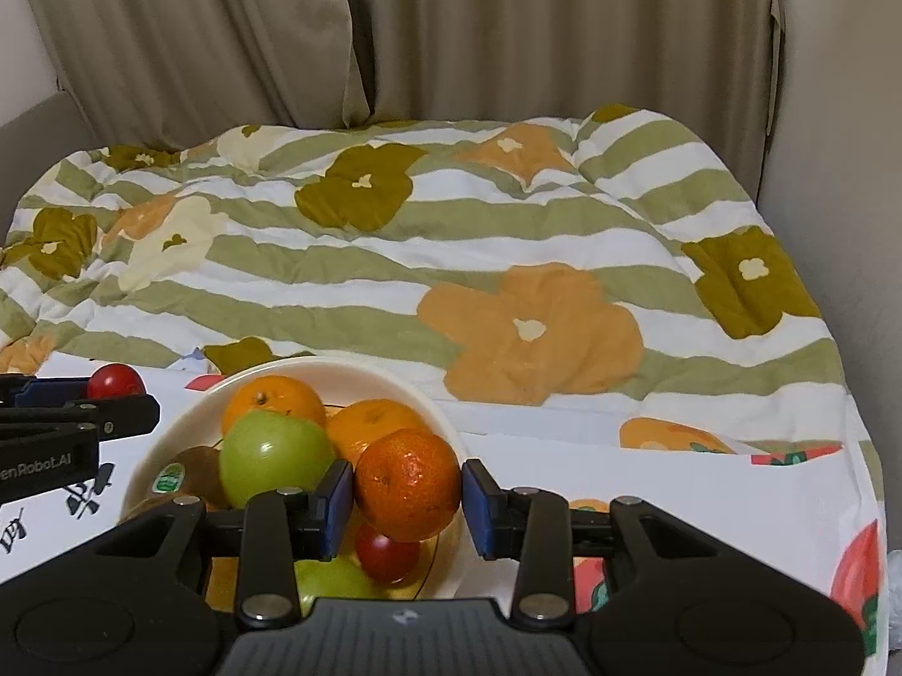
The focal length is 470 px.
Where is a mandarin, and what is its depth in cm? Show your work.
Location: (408, 481)
Edges: (408, 429), (408, 542)
Span in pixels = 542 - 429 = 113 px
True span ≈ 3.4 cm
Distance = focal length * true span / span in pixels = 470 * 3.4 / 113 = 14.1 cm
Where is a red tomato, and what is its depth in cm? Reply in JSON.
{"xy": [387, 561], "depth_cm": 19.8}
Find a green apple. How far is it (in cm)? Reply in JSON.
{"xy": [271, 450], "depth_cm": 19.0}
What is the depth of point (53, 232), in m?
0.92
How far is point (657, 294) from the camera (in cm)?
54.1
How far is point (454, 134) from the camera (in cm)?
100.5
